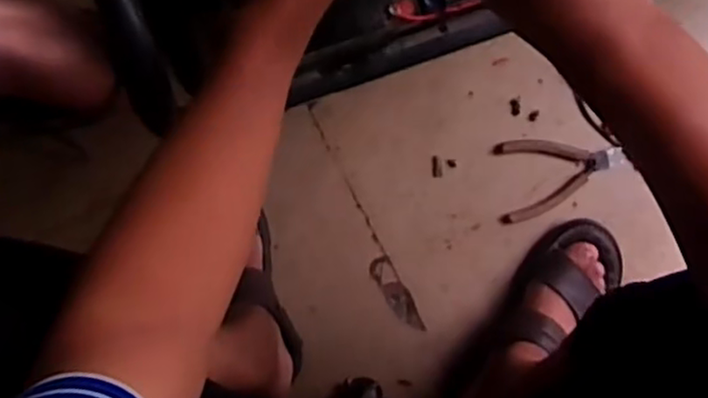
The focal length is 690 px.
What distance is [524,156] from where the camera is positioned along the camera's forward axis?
0.845 meters

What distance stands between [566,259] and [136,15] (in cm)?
57.1

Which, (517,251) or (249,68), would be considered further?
(517,251)

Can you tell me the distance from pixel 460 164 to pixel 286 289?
0.267 meters

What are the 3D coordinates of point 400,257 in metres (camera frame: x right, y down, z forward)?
(0.059, 0.073, 0.859)

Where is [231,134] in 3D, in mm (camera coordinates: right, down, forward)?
(-77, -40, 431)

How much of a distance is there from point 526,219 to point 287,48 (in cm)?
47.9

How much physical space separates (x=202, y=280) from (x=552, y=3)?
9.66 inches

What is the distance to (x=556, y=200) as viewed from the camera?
2.790ft

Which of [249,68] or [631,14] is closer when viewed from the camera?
[631,14]

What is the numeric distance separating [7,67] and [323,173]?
392 mm

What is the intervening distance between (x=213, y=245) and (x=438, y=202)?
1.545 ft

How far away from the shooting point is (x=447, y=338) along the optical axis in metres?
0.859

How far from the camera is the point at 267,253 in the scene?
856mm

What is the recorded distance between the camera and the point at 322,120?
33.29 inches

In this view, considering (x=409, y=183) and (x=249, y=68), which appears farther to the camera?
(x=409, y=183)

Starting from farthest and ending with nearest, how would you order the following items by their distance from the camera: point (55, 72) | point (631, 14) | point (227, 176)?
1. point (55, 72)
2. point (227, 176)
3. point (631, 14)

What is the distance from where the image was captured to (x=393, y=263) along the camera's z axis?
33.93 inches

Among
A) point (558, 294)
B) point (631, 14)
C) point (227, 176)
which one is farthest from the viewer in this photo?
point (558, 294)

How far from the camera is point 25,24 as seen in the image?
1.844ft

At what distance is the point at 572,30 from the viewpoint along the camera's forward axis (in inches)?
13.57

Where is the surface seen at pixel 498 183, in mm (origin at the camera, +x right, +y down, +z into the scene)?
(178, -19, 845)

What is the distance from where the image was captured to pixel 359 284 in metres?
0.867
